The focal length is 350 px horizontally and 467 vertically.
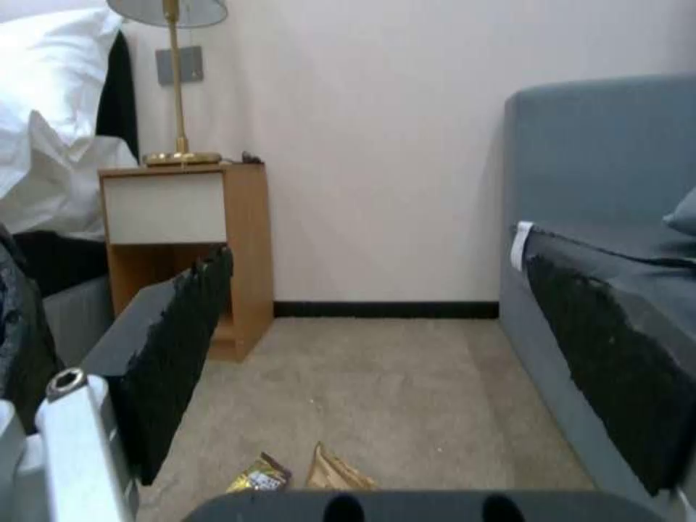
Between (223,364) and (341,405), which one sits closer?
(341,405)

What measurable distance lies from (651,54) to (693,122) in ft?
0.858

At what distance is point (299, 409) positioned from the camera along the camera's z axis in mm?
849

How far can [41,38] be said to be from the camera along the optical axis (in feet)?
3.655

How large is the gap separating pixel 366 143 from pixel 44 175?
0.903 metres

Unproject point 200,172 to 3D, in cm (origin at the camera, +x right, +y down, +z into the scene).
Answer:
(-41.2, -18.6, 98.2)

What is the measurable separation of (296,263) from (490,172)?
736 mm

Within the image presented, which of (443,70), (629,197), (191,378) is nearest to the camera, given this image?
(191,378)

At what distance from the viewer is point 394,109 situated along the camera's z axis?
4.002 feet

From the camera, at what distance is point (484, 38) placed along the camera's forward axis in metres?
1.146

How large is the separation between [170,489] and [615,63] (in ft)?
4.851

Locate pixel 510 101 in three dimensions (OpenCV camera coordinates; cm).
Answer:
(50.4, -37.5, 109.3)

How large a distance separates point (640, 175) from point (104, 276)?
5.291 ft

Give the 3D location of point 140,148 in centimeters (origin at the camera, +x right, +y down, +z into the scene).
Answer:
(-80.5, -32.9, 136.1)

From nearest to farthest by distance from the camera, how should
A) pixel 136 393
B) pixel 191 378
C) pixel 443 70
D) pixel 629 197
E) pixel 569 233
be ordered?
pixel 136 393 → pixel 191 378 → pixel 569 233 → pixel 629 197 → pixel 443 70

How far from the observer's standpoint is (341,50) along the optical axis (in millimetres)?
1219

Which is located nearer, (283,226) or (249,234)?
(249,234)

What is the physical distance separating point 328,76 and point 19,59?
94.2 cm

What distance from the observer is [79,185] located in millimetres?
1046

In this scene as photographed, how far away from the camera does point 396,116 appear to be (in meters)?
1.222

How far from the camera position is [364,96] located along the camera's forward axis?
1.228 m

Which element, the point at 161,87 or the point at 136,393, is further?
the point at 161,87

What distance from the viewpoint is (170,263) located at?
1.313 meters
